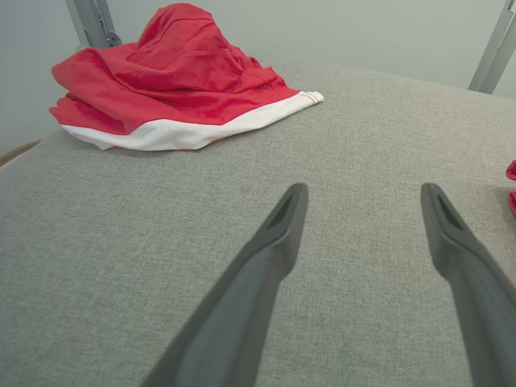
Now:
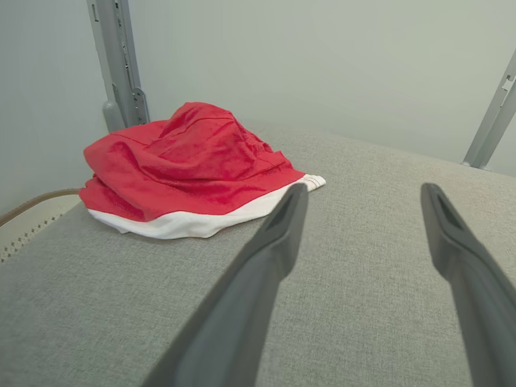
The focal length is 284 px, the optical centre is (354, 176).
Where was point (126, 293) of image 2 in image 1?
[112, 204]
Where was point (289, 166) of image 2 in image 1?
[282, 83]
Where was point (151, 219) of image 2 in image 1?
[132, 130]
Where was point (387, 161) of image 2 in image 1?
[388, 81]
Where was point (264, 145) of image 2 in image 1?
[253, 60]
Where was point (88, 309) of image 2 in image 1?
[71, 221]
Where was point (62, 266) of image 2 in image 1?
[40, 183]
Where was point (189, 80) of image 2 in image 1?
hidden
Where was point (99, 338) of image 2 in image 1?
[85, 247]
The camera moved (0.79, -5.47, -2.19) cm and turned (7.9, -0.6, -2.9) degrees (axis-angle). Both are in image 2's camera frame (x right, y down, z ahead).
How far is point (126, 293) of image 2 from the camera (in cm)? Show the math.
Same point in image 1: (112, 204)
Lens distortion: too large to triangulate
Depth ≈ 21.6 cm
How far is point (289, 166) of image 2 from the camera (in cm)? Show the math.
Same point in image 1: (282, 83)
Lens distortion: small
With the camera's turn undone = (282, 83) rotated by (-7.9, 0.6, 2.9) degrees = (291, 122)
Shift in y = 122 - 166 = -44 px
Pixels from centre = 122 - 176 = -54 px
Depth = (focal length * move down - pixels from centre * move ahead) / shift = (284 * (-5.47) - (-54) * (-2.19)) / (-44) = (-1553.48 - 118.26) / (-44) = -1671.74 / (-44) = 38.0 cm
